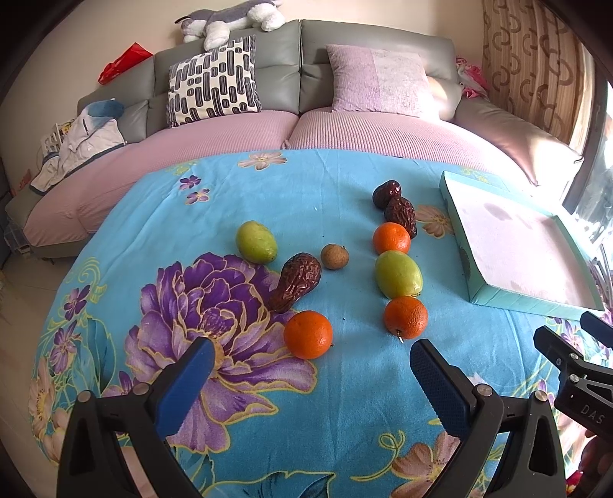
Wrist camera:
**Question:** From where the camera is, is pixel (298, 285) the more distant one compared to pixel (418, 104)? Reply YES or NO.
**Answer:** NO

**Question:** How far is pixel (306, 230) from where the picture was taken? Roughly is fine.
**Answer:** 10 in

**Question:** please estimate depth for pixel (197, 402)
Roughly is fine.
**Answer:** 6 in

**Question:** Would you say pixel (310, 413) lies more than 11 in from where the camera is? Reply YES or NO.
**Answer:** NO

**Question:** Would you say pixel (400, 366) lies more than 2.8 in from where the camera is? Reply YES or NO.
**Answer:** YES

